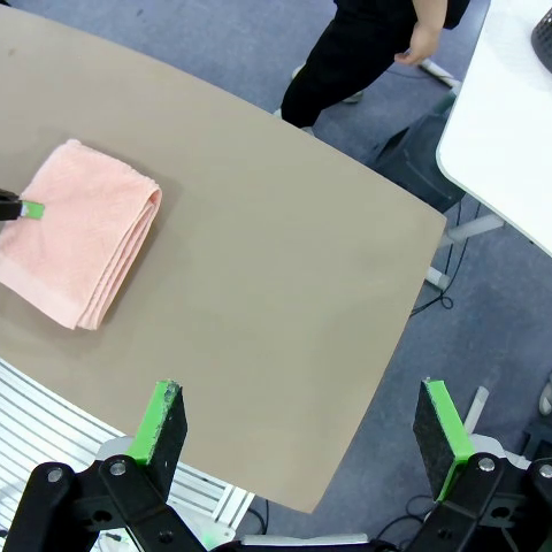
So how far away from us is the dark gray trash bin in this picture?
around 50.4 inches
